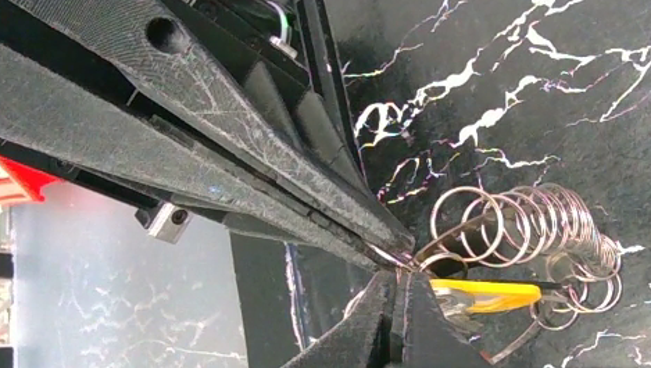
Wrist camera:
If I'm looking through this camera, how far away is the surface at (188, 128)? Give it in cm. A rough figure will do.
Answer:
16 cm
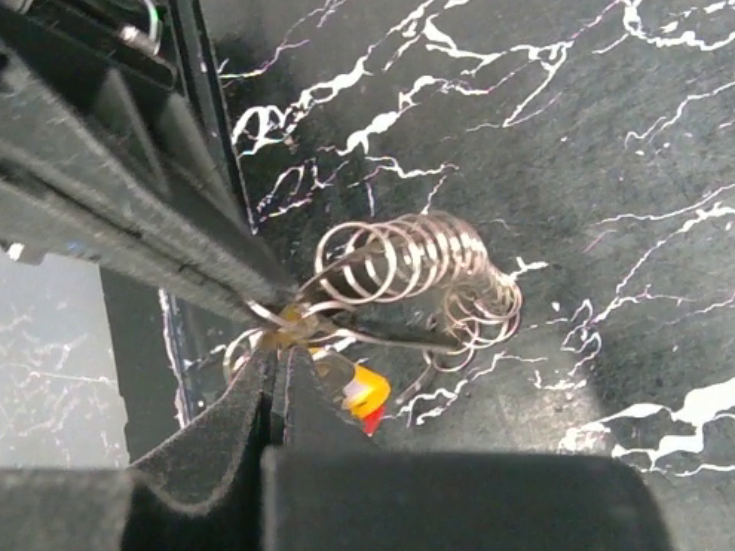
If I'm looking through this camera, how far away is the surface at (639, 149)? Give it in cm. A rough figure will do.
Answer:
25 cm
